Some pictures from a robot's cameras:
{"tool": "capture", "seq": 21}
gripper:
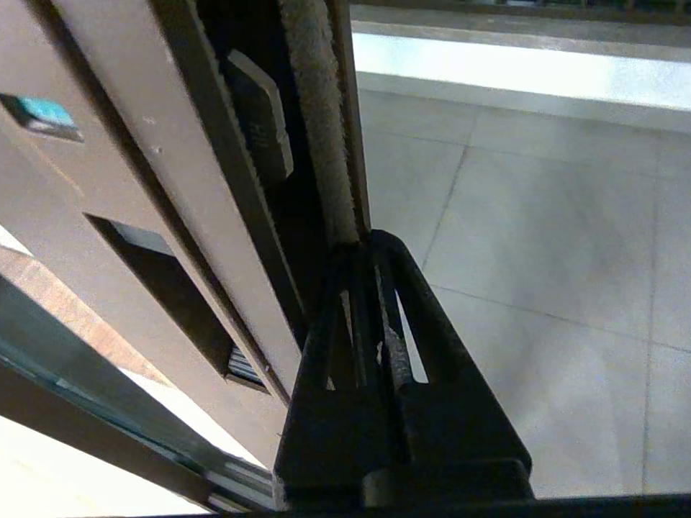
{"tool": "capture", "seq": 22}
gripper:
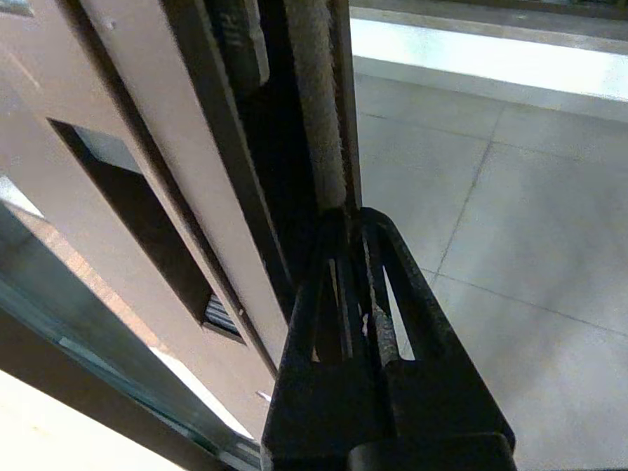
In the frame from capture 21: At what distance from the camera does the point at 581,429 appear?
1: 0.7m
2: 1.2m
2

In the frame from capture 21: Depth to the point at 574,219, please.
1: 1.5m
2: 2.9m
1

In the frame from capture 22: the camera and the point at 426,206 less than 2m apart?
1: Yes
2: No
1

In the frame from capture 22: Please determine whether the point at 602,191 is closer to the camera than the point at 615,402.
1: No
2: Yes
1

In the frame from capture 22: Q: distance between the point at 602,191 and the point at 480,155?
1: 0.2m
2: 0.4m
2

